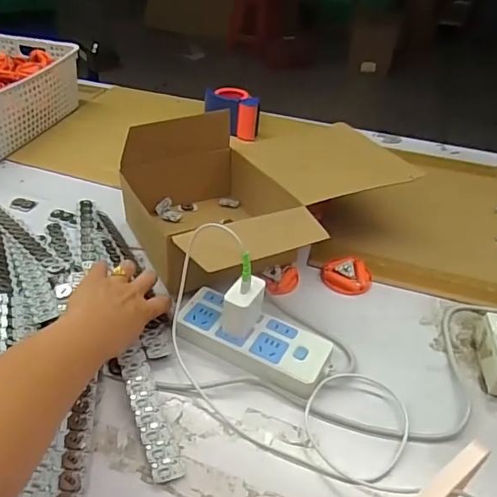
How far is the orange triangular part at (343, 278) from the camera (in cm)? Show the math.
Opposite edges: (320, 276), (371, 276)
True span ≈ 6.9 cm
Span in the image = 371 - 320 = 51 px
Focal length ≈ 480 px
Distance = focal length × true span / span in the image = 480 × 6.9 / 51 = 64.9 cm
